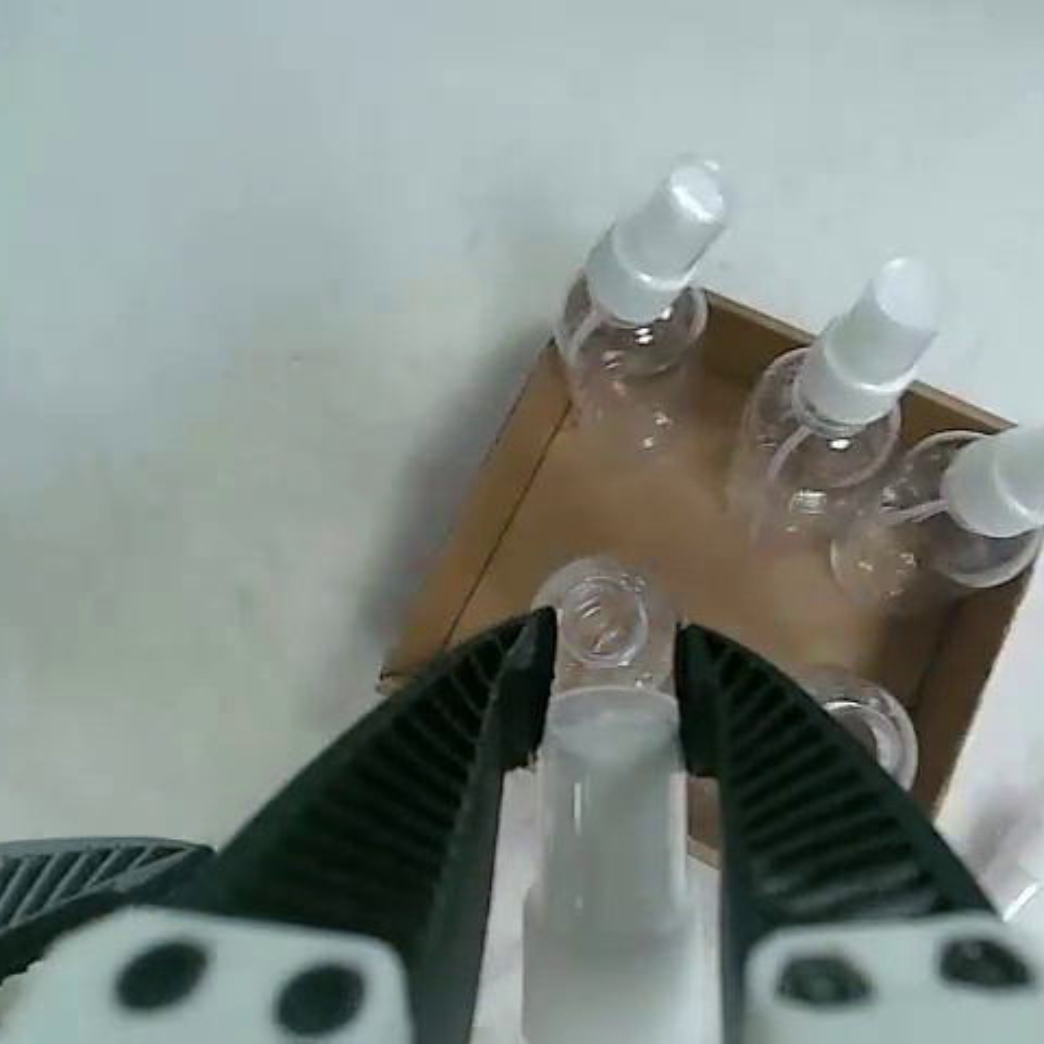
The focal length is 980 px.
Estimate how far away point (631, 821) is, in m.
0.136
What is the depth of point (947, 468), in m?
0.259
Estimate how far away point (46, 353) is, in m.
0.380
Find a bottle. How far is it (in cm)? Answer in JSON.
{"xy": [821, 423], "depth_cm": 24.7}
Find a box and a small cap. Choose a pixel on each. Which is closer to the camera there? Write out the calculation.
Box: at (544, 505), depth ≈ 36.0 cm
Small cap: at (1005, 488), depth ≈ 22.9 cm
Depths: 22.9 < 36.0
Closer to the camera: small cap
